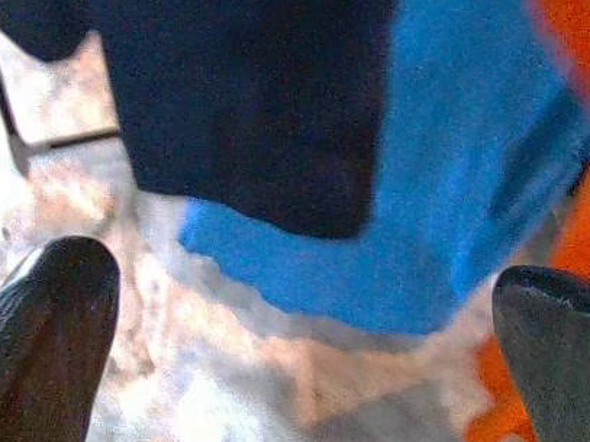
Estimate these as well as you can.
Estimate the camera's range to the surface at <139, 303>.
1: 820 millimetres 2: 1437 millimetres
1
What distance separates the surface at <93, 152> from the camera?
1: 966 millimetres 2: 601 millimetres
1
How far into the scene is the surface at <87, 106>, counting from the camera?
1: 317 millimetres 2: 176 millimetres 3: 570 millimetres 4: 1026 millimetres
4
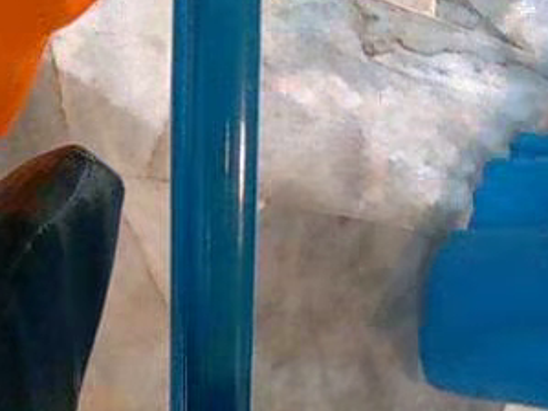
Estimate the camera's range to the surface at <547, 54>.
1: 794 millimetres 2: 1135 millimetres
2
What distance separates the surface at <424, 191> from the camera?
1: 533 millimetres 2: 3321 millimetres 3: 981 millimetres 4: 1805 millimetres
3
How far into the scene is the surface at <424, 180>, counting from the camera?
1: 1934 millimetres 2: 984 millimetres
2
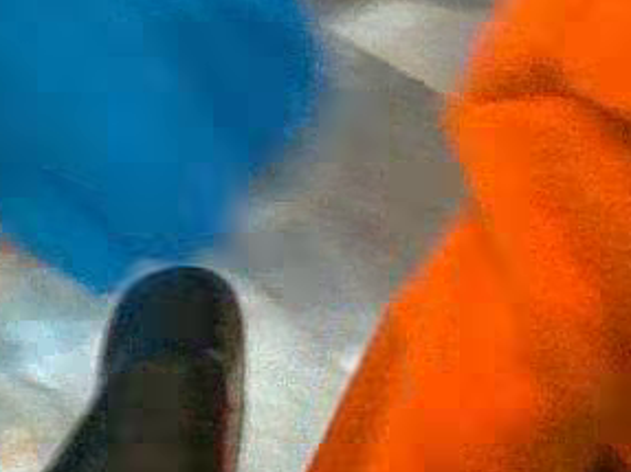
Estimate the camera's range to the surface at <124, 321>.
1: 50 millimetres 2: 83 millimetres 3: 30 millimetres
2
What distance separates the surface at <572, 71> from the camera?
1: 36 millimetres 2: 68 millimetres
2
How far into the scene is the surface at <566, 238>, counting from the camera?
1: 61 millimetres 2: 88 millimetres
1
